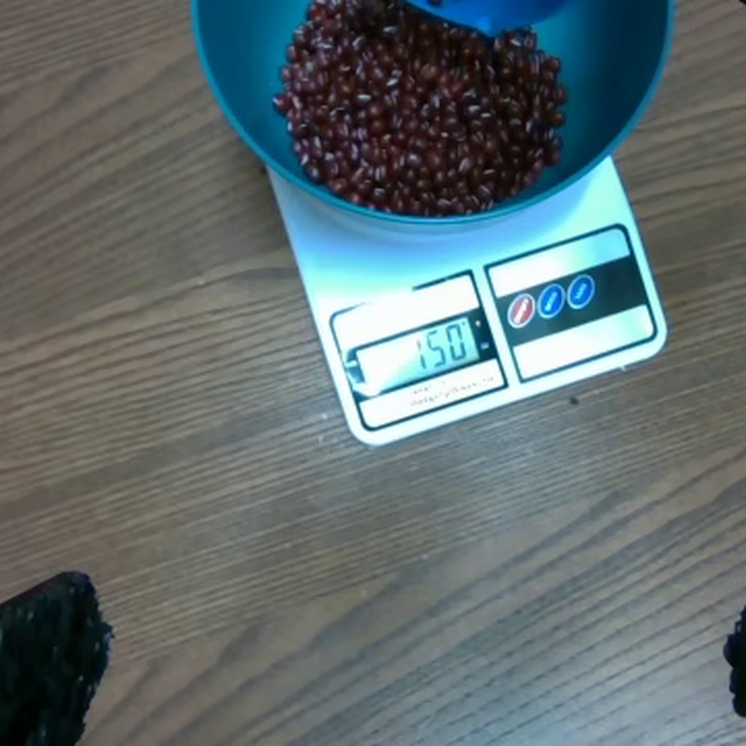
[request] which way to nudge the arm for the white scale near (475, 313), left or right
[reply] To reach the white scale near (475, 313), the hand has to go right.
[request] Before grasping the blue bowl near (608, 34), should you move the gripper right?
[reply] yes
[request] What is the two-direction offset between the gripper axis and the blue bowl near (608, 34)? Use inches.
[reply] The in-plane displacement from the gripper axis to the blue bowl near (608, 34) amounts to 2.8 in to the right and 3.0 in up.
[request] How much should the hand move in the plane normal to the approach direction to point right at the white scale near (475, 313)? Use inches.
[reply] To line the gripper up with the white scale near (475, 313) in its own frame, it should move 0.8 in to the right and 1.4 in down.
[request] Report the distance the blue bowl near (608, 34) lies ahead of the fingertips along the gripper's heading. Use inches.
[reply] In the pointing direction, the distance still to close between the jaws and the blue bowl near (608, 34) is 9.3 in.
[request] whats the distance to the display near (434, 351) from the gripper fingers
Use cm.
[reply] The distance from the fingertips to the display near (434, 351) is 21.2 cm.
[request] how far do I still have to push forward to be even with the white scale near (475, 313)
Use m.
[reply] The fingertips would draw even with the white scale near (475, 313) after a forward move of 0.214 m.
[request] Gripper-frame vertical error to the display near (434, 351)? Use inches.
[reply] For the arm to point straight at the display near (434, 351), its up/down shift in the gripper's own frame is 2.0 in down.
